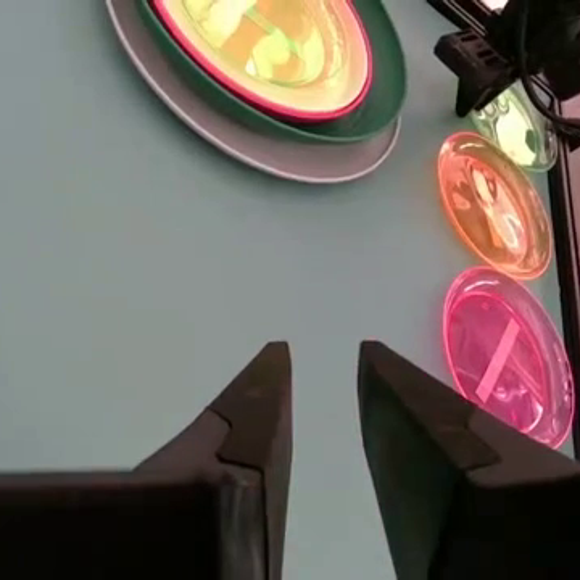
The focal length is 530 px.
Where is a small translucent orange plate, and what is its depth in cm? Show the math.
Location: (488, 194)
Endpoints: (451, 136), (536, 277)
Span in the image = √((536 - 451)² + (277 - 136)²) = 165 px
Real span ≈ 15.8 cm
Distance = focal length · real span / span in the image = 530 · 15.8 / 165 = 50.8 cm
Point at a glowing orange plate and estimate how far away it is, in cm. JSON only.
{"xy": [281, 49], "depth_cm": 39.8}
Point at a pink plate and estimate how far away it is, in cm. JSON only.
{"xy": [503, 340], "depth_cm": 44.3}
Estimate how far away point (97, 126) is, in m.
0.316
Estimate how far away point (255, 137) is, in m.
0.368
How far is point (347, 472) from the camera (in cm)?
31.8
